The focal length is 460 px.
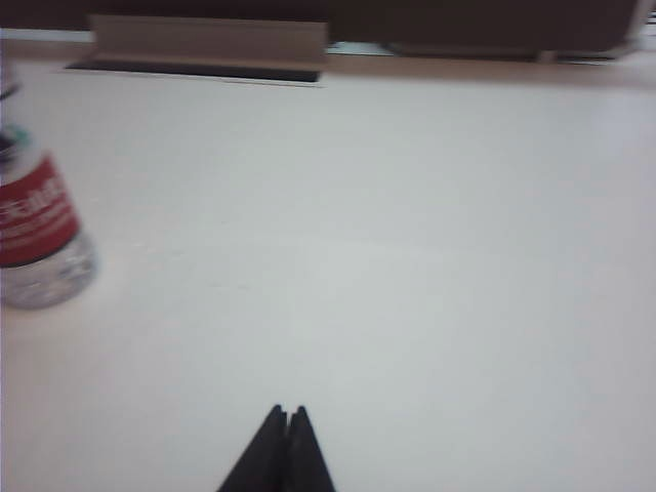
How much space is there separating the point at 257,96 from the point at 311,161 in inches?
7.49

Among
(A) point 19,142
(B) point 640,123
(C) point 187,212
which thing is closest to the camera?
(A) point 19,142

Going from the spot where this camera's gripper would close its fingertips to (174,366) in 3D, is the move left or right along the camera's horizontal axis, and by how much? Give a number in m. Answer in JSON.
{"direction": "left", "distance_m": 0.078}

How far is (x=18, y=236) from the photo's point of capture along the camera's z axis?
0.259 meters

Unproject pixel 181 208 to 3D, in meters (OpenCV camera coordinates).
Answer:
(-0.124, -0.029, 0.382)

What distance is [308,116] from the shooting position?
21.07 inches

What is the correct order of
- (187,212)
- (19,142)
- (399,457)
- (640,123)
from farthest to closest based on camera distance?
(640,123), (187,212), (19,142), (399,457)

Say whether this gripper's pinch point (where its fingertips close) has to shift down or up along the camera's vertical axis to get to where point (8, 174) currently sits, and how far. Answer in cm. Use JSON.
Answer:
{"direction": "up", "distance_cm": 7.3}

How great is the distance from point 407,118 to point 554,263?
0.270m

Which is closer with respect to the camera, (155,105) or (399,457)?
(399,457)

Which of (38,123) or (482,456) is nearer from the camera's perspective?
(482,456)

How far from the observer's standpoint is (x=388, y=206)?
1.257 feet

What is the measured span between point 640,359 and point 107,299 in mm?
315

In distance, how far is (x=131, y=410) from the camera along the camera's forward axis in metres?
0.233

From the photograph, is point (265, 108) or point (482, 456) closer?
point (482, 456)

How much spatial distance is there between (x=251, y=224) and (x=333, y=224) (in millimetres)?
64

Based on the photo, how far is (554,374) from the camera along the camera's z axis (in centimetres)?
24.8

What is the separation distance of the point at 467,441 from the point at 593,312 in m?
0.127

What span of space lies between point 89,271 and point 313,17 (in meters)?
0.543

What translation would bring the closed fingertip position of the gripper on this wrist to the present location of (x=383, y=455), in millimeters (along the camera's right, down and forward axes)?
(32, 59, 117)

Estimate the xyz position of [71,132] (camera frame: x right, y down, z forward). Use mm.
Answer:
(-282, -120, 503)

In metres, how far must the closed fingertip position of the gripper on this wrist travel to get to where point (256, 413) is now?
0.146

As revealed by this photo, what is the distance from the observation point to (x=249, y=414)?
9.09 inches

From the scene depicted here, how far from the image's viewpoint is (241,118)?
0.533 metres

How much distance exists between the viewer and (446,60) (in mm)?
699

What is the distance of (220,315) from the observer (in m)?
0.285

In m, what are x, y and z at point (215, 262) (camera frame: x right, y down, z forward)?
(-0.082, 0.013, 0.325)
